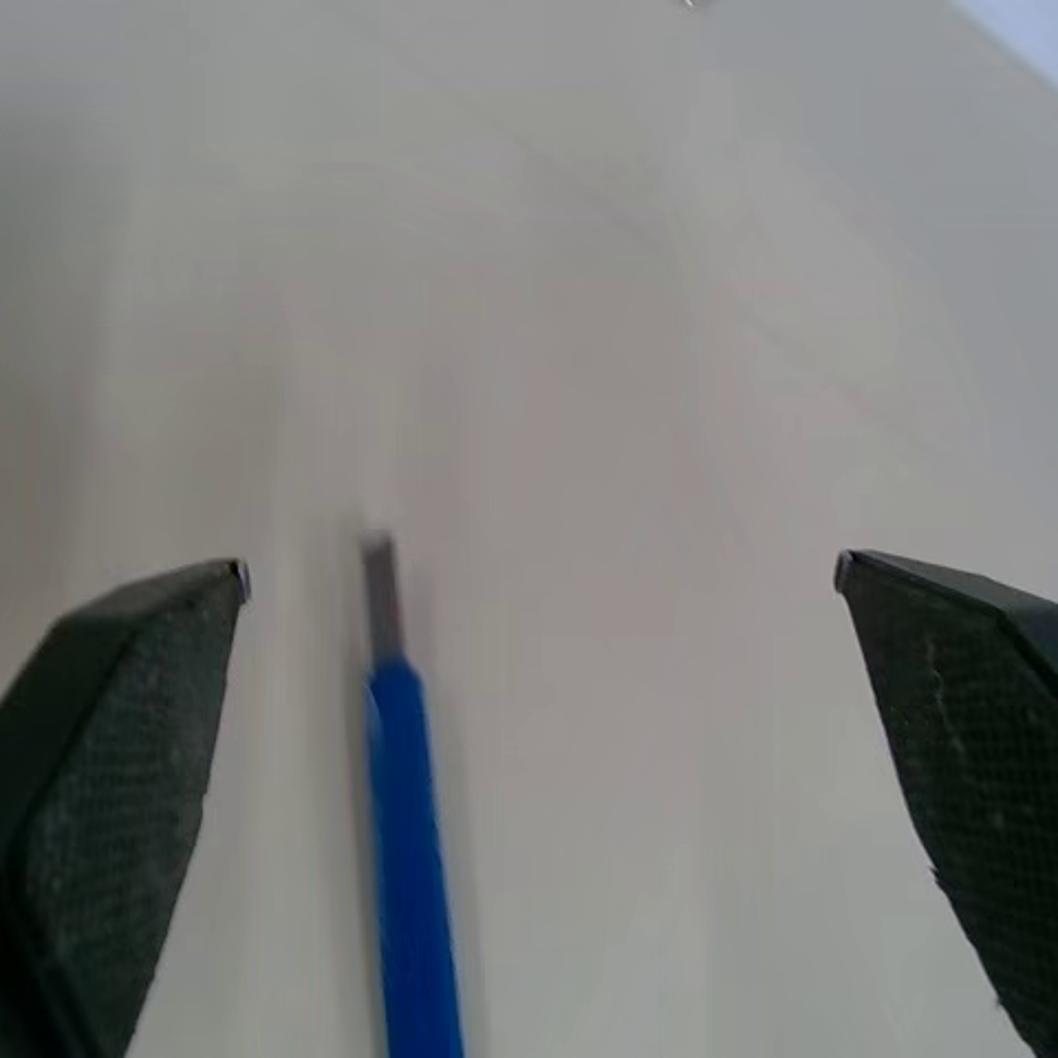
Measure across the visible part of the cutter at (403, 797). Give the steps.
True size ≈ 1.2 cm
Edge pixels: (371, 801), (433, 794)
Size in pixels = √((433 − 371)² + (801 − 794)²) = 62 px
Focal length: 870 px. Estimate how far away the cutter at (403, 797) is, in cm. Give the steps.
Distance from the camera = focal length × true size / size in pixels = 870 × 1.2 / 62 = 16.8 cm
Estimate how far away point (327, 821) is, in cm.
16.8
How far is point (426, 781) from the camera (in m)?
0.18
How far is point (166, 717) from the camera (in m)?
0.08
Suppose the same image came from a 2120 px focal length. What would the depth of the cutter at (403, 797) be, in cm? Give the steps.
Distance from the camera = focal length × true size / size in pixels = 2120 × 1.2 / 62 = 41.0 cm
